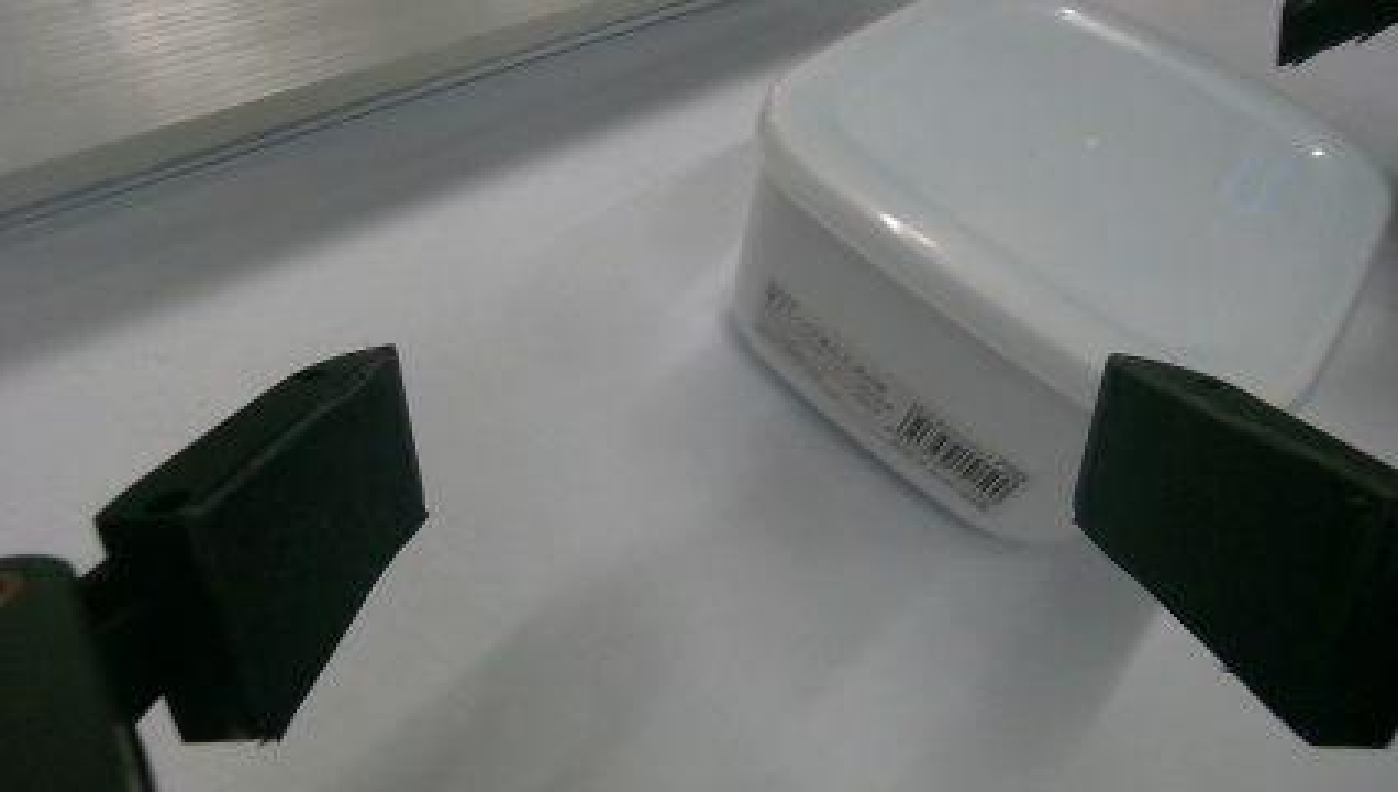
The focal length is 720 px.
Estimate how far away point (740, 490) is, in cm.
16.3
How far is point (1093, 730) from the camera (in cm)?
14.3
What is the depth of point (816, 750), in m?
0.133
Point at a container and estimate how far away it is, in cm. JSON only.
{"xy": [987, 252], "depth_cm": 12.8}
